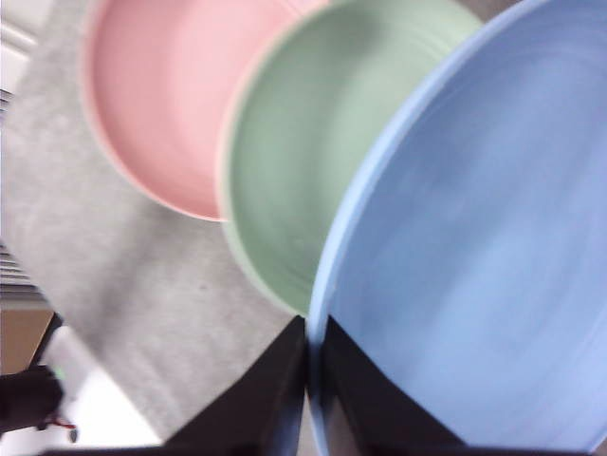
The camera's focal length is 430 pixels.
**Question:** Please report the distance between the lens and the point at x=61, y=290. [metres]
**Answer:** 0.529 m

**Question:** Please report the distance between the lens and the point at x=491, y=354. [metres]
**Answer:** 0.172 m

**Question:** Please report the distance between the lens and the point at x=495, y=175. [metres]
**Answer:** 0.143 m

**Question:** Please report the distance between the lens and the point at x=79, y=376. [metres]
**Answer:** 0.492 m

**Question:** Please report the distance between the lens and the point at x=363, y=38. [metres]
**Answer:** 0.238 m

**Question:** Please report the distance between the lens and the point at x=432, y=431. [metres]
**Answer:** 0.068 m

